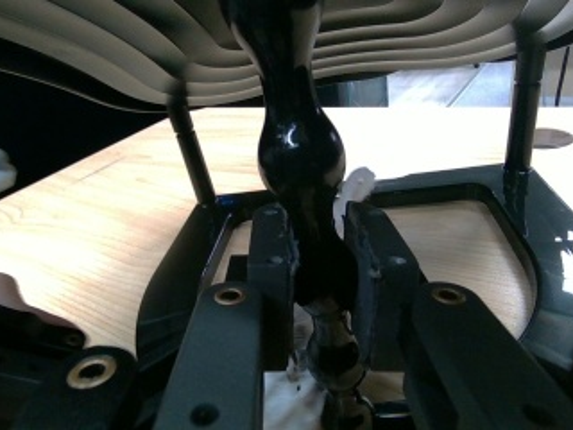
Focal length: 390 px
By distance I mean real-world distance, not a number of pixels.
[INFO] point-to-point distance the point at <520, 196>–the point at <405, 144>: 0.151m
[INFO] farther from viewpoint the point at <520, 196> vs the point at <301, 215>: The point at <520, 196>
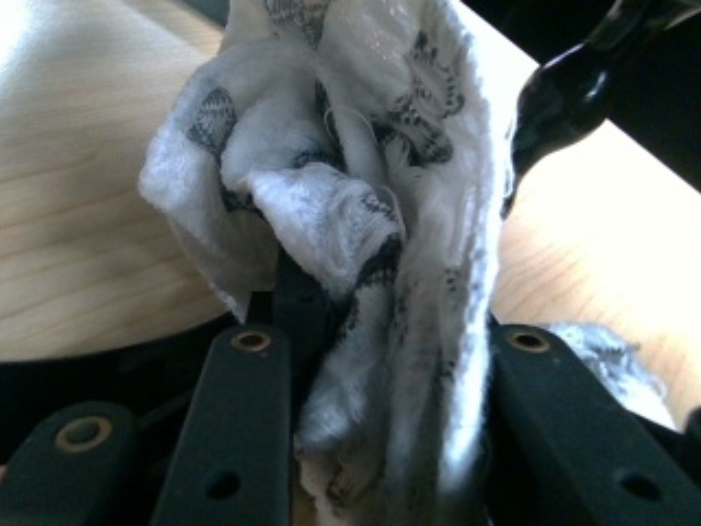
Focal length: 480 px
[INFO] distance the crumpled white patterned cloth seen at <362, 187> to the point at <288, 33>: 0.041m
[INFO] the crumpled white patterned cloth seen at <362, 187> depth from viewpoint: 0.086m
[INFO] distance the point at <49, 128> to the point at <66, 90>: 0.020m
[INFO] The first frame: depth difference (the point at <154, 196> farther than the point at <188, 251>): 0.137m
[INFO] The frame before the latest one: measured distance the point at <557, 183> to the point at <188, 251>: 0.275m
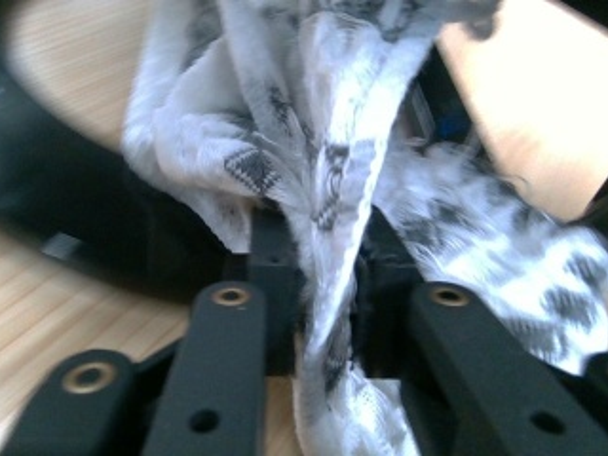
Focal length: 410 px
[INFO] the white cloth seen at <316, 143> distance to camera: 0.088m
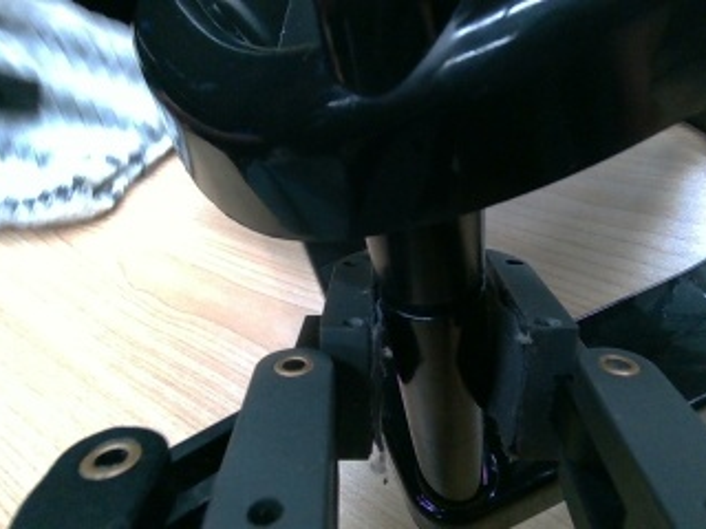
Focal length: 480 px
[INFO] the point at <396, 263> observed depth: 0.075m
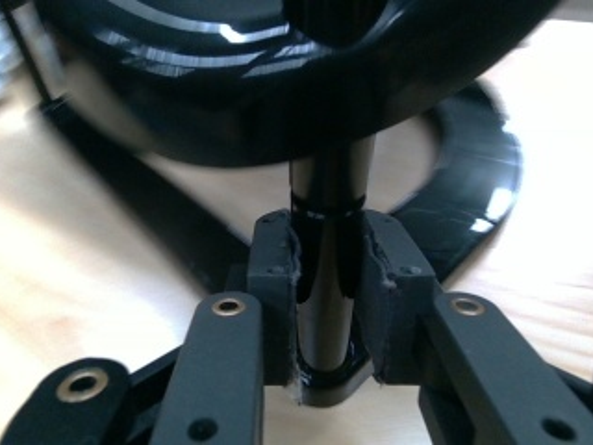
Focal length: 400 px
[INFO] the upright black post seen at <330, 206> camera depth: 0.084m
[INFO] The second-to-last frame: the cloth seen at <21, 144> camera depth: 0.304m
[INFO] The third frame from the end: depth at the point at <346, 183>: 0.084m
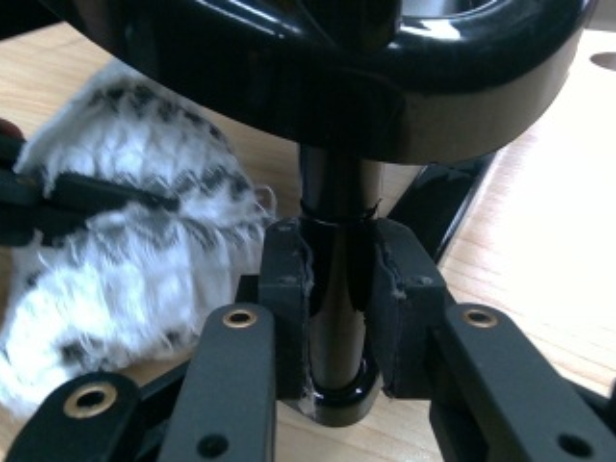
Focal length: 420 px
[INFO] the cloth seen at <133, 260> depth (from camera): 0.125m
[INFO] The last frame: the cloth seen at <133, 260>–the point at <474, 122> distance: 0.102m
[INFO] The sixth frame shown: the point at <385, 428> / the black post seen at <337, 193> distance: 0.074m
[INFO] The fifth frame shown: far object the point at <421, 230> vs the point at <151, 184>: The point at <151, 184>
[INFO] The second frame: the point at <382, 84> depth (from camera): 0.089m
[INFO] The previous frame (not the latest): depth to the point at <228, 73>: 0.061m
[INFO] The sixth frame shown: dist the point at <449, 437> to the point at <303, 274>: 0.037m
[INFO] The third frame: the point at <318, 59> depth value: 0.087m
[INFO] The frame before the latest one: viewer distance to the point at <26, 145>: 0.252m
